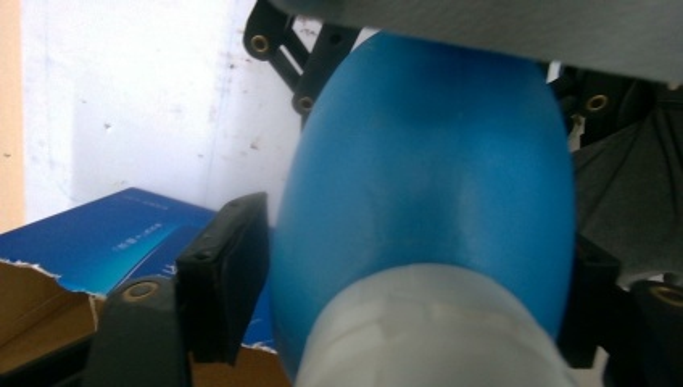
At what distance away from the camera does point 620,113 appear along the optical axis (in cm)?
44.9

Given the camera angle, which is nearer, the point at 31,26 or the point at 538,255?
the point at 538,255

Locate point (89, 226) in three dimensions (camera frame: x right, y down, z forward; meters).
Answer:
(-0.206, 0.027, 0.283)

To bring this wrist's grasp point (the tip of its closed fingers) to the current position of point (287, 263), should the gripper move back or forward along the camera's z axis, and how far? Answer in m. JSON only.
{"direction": "back", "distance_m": 0.036}

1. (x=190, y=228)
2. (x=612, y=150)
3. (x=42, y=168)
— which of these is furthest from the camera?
(x=612, y=150)

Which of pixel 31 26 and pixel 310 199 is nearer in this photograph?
pixel 310 199

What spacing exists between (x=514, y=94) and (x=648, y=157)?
0.45m

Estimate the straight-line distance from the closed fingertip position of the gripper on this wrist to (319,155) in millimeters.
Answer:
42

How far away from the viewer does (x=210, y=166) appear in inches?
14.18

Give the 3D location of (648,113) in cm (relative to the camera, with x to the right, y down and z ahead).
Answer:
(36.0, -9.4, 40.7)

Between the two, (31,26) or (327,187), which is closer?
(327,187)

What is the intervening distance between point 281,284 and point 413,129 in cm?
4.5

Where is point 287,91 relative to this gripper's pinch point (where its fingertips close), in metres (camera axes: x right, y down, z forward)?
(-0.061, -0.104, 0.215)

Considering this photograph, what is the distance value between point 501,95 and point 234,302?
7.6 cm

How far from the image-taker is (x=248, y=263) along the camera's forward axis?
93 millimetres

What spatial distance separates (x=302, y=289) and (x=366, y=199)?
2.4 cm

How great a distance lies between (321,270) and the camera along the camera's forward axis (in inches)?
2.82

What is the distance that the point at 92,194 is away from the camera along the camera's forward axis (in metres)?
0.38

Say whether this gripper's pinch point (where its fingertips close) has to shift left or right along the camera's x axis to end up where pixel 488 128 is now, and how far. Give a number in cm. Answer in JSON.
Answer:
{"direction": "right", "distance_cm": 2.0}

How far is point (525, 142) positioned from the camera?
0.07m

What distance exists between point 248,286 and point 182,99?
305 millimetres

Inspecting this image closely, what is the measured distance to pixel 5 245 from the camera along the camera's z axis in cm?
23.3

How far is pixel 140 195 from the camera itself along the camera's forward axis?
1.180ft

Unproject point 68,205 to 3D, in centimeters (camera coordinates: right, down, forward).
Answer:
(-30.9, 1.3, 39.2)

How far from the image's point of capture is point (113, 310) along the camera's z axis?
66 mm

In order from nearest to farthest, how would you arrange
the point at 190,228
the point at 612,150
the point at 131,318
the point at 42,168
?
the point at 131,318 → the point at 190,228 → the point at 42,168 → the point at 612,150

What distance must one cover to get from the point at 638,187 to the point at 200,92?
48.8 cm
